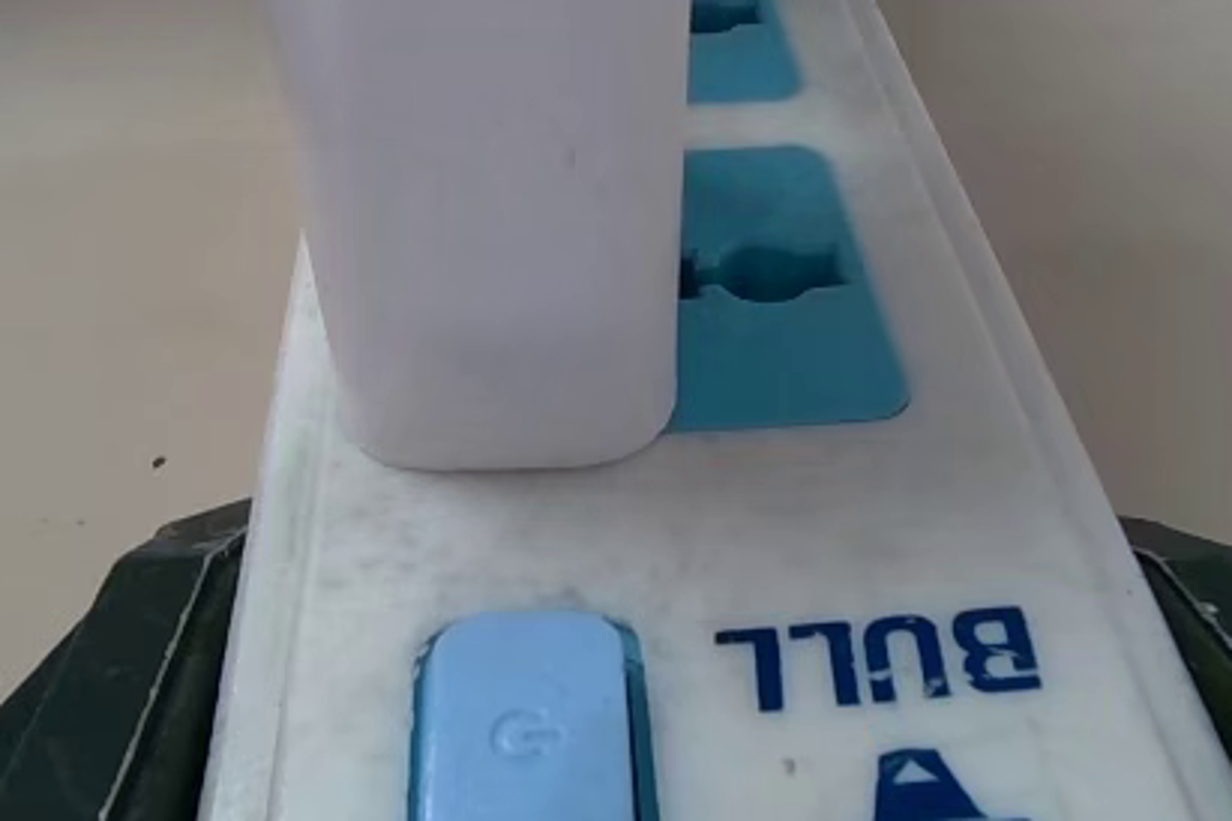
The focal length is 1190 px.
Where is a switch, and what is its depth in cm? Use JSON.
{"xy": [526, 762], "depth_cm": 6.4}
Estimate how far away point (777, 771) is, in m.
0.066
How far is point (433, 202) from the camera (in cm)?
6.8
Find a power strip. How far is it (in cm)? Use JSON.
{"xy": [930, 765], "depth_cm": 6.6}
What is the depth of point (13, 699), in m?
0.068
